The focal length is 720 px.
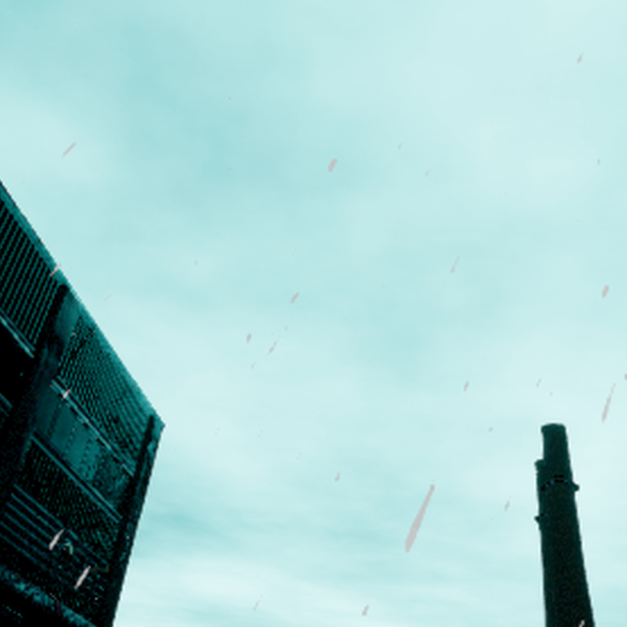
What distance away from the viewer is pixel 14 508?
19118mm

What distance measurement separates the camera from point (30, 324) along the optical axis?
64.6ft

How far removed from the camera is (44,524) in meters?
20.5

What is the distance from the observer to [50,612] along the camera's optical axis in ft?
58.8

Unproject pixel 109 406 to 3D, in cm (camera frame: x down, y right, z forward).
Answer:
(306, -690, 2435)

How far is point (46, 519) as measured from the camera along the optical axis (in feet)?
67.6

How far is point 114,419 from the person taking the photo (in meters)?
24.7

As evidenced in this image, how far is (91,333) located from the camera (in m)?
23.1

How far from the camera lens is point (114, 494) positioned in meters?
25.0

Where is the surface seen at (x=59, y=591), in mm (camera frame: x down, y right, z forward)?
(8047, -7441, 21390)

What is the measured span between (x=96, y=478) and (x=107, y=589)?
12.0ft

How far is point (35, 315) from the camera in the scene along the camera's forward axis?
19.9m

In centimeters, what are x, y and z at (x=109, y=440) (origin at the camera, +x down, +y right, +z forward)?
(419, -689, 2438)
